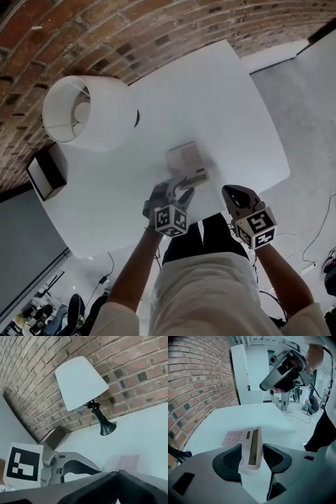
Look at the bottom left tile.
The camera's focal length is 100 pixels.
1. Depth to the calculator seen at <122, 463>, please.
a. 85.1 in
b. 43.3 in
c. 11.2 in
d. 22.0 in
c. 11.2 in
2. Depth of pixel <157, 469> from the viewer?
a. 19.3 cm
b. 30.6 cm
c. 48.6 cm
a. 19.3 cm
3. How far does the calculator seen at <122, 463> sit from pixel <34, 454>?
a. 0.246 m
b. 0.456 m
a. 0.246 m
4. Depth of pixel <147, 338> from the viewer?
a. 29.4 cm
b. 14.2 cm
a. 29.4 cm
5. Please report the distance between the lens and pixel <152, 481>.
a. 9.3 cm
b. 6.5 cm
b. 6.5 cm
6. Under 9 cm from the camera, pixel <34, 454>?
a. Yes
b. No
b. No
